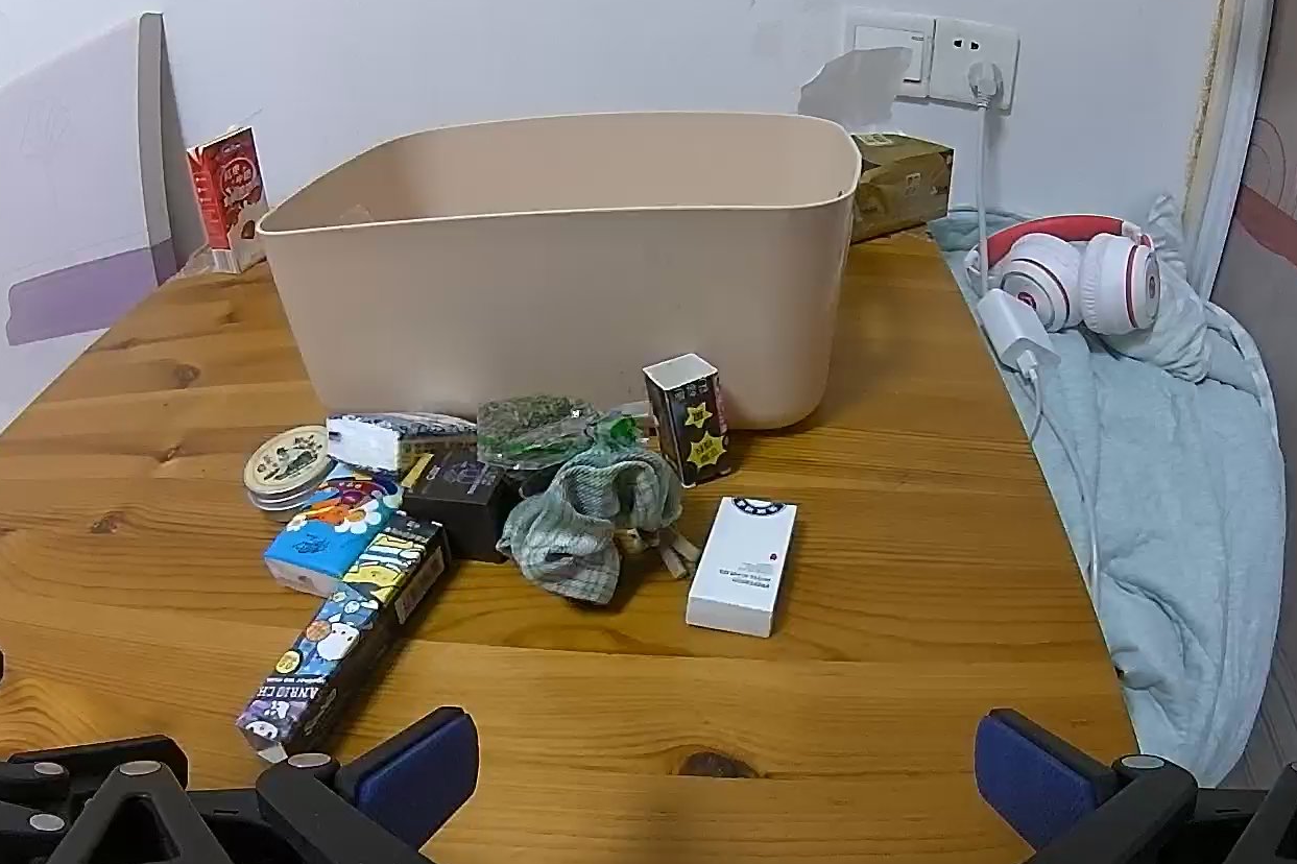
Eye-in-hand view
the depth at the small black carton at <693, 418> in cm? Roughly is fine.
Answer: ~33 cm.
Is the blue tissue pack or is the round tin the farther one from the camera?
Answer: The round tin.
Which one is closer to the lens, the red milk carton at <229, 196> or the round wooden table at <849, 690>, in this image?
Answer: The round wooden table.
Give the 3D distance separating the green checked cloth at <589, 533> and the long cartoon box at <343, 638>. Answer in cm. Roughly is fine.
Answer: ~10 cm.
